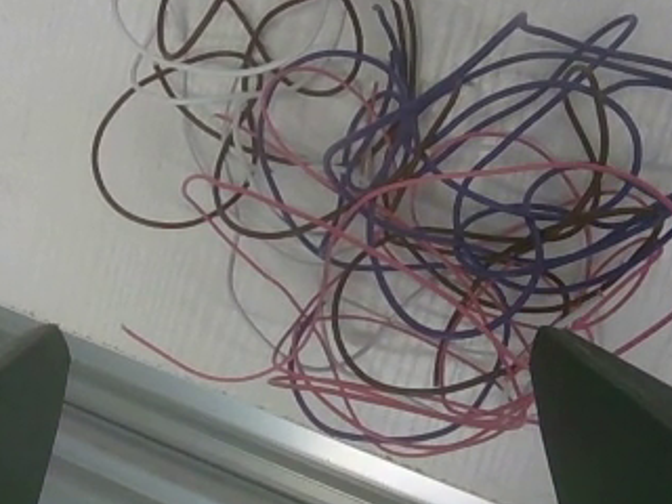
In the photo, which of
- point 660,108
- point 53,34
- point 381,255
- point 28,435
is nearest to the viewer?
point 28,435

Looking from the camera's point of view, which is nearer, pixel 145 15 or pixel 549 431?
pixel 549 431

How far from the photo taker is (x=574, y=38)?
9.56 inches

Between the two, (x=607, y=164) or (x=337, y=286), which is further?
(x=337, y=286)

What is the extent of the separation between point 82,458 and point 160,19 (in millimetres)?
167

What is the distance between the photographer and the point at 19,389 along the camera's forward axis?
0.414ft

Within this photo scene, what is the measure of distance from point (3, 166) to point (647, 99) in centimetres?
22.2

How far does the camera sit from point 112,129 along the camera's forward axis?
286 millimetres

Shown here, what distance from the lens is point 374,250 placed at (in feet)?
0.871

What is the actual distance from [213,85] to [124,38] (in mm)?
36

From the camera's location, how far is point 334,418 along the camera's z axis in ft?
0.927

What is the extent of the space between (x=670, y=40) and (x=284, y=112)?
0.117 m

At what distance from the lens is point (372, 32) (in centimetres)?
25.7

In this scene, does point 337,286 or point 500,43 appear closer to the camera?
point 500,43

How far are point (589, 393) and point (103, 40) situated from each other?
21.9cm

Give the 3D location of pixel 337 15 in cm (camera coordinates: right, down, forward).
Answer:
(0.0, -7.5, 25.9)

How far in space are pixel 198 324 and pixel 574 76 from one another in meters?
0.149

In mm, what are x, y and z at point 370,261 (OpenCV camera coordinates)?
(11, 3, 268)

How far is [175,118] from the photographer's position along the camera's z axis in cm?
27.9

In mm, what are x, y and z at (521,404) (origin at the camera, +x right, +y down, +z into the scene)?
(59, 48, 263)

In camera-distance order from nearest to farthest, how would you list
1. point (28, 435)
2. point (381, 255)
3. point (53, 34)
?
point (28, 435) → point (381, 255) → point (53, 34)

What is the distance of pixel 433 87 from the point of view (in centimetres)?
25.5

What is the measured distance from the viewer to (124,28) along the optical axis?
0.914 ft
